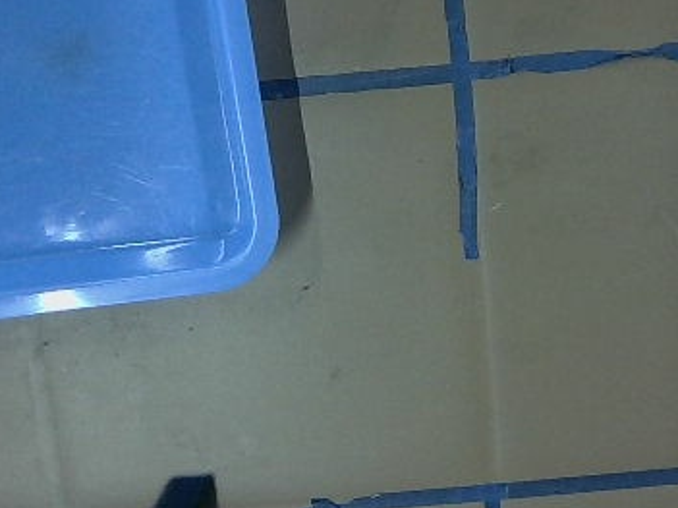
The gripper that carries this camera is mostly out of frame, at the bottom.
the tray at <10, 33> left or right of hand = left
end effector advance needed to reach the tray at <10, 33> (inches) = 12.4
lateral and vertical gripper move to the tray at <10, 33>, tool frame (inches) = left: 8.8; up: 3.7
